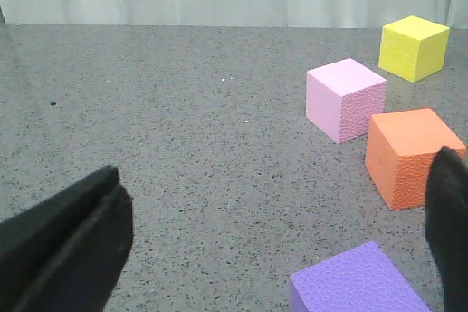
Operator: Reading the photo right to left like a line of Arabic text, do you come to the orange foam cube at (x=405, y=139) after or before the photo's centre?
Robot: before
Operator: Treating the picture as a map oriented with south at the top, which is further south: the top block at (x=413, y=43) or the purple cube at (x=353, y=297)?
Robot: the top block
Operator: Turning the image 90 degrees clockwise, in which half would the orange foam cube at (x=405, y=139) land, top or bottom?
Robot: bottom
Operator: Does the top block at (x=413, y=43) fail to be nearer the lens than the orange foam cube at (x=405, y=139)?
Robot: yes
